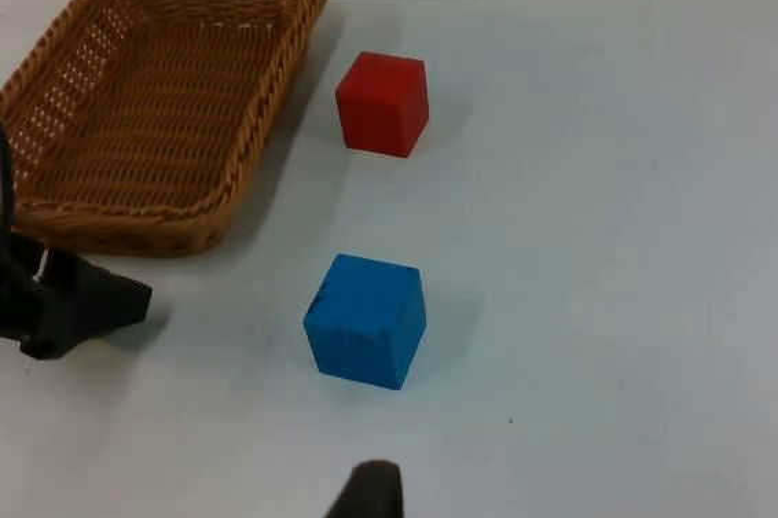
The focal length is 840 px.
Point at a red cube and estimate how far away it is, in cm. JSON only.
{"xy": [382, 103], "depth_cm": 55.0}
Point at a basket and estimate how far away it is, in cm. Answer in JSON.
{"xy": [276, 105], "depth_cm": 54.9}
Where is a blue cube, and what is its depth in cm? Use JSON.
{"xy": [364, 320], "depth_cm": 42.8}
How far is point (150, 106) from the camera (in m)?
0.621
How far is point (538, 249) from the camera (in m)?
0.518
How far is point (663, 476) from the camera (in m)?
0.415
